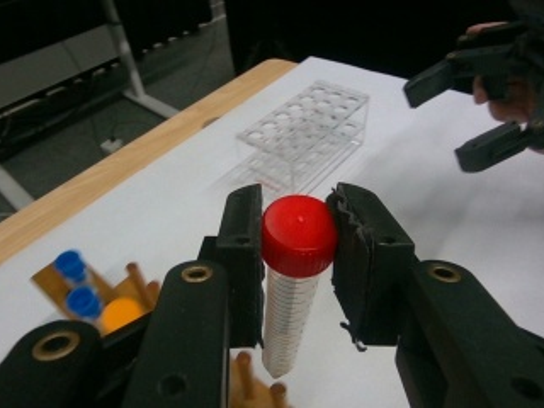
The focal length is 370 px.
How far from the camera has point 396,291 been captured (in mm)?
74

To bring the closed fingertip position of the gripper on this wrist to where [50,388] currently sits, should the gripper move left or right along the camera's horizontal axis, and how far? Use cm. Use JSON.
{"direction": "left", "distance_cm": 3.5}

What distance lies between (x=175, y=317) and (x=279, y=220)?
3.7 cm

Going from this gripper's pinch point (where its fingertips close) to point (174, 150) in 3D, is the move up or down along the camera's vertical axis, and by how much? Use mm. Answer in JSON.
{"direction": "up", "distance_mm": 84}

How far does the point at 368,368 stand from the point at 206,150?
34.6cm

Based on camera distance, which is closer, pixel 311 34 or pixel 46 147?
pixel 311 34

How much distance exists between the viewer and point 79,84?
6.847 ft

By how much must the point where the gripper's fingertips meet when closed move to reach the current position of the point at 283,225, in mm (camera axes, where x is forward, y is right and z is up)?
(-27, -4, 3)

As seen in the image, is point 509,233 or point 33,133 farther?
point 33,133

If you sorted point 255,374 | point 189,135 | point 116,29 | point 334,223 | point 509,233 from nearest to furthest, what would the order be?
point 334,223
point 255,374
point 509,233
point 189,135
point 116,29

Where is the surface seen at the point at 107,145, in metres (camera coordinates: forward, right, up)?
(1.611, -0.724, 0.259)

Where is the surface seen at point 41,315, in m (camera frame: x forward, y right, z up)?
(0.345, -0.220, -0.106)

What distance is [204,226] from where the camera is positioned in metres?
0.412

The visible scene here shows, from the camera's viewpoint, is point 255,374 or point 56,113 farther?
point 56,113

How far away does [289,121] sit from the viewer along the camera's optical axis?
428mm

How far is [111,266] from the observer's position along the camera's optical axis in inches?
15.03

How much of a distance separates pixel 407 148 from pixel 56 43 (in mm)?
1644

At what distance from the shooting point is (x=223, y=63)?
2154 millimetres

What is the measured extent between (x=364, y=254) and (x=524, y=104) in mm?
293

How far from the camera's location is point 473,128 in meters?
0.507

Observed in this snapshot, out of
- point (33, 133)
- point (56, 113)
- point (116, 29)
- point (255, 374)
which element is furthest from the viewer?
point (56, 113)

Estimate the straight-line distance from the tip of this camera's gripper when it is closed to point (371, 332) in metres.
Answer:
0.043

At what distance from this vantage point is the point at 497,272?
34.6cm

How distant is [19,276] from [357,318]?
0.417 m

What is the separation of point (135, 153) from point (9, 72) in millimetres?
1311

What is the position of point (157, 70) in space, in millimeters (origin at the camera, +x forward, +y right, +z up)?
(2171, -681, 791)

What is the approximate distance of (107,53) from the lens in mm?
1732
